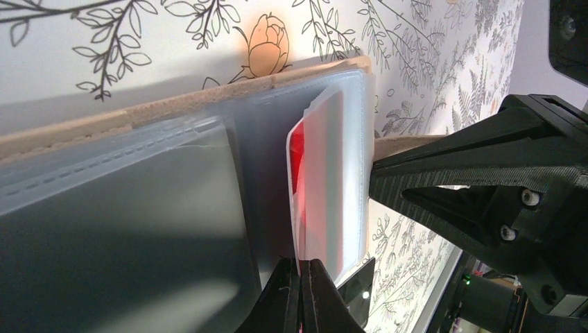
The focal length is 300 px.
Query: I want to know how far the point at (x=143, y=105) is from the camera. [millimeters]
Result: Estimated at 65mm.
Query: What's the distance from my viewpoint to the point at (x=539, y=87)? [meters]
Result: Somewhere near 0.479m.
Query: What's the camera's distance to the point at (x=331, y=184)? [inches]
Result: About 4.4in from the camera.
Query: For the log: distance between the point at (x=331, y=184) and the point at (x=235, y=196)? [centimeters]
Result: roughly 4.3cm
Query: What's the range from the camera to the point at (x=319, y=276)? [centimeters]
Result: 7.6cm from the camera.
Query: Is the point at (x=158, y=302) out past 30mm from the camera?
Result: Yes
